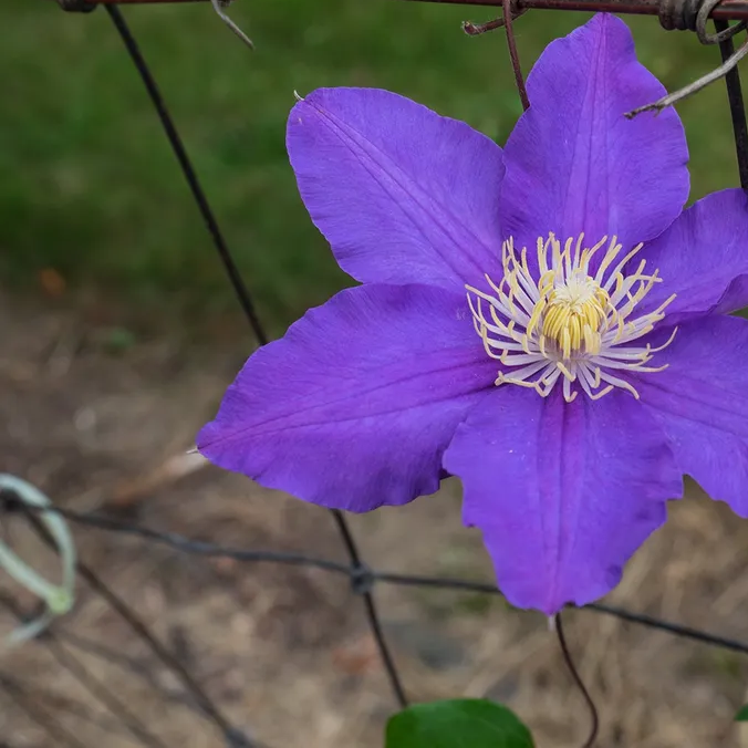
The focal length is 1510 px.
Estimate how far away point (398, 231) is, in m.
0.307
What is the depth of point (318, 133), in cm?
30.4
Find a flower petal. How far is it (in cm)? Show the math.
Pixel: (354, 398)
Edge pixels: (219, 465), (478, 339)
Size in pixels = sqrt((478 - 219)**2 + (465 - 339)**2) = 288 px
Physical size ~ 5.6 cm
Depth = focal length * physical size / size in pixels = 1510 * 5.6 / 288 = 29.4 cm
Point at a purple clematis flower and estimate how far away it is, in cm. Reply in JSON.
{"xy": [562, 330], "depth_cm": 29.8}
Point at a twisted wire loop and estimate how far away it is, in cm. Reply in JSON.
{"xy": [696, 17], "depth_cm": 27.9}
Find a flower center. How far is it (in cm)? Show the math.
Pixel: (568, 317)
Edge pixels: (473, 312), (674, 330)
Size in pixels = sqrt((674 - 473)**2 + (330 - 312)**2) = 202 px
Physical size ~ 4.0 cm
Depth = focal length * physical size / size in pixels = 1510 * 4.0 / 202 = 29.9 cm
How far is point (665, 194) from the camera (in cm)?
30.3
